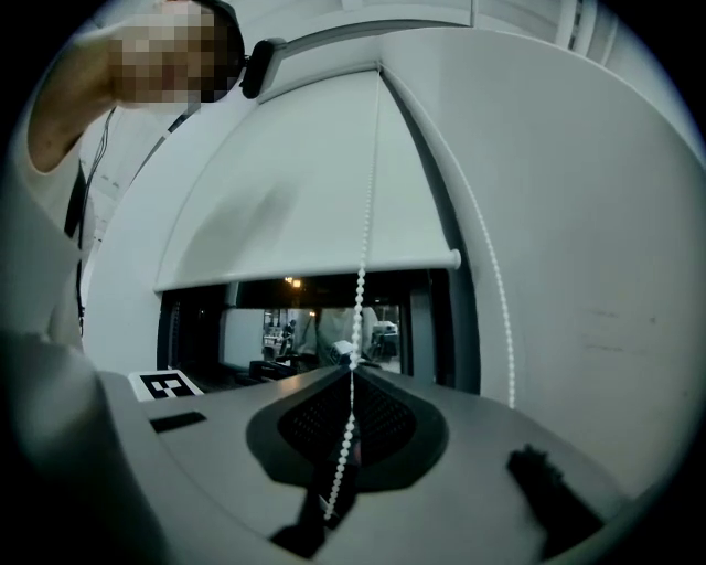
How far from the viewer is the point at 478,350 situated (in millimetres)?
166

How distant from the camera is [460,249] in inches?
8.04

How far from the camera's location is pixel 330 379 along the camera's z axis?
0.084m

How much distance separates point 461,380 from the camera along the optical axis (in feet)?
0.530

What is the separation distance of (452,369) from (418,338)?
6.2 centimetres

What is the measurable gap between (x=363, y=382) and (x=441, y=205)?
0.851 ft

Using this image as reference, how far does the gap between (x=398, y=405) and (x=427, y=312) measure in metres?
0.184

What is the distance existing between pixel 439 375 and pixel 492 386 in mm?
80

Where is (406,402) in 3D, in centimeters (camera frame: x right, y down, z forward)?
(2.2, 5.1, 6.0)

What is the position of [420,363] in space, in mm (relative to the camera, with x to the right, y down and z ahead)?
(92, 114, 210)

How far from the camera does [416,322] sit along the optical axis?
22.6cm

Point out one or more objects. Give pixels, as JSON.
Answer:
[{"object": "roller blind", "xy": [298, 210]}, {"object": "dark window", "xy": [320, 320]}]

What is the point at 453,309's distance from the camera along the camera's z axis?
7.34 inches

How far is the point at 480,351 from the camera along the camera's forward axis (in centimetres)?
16.4

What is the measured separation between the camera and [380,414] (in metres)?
0.075
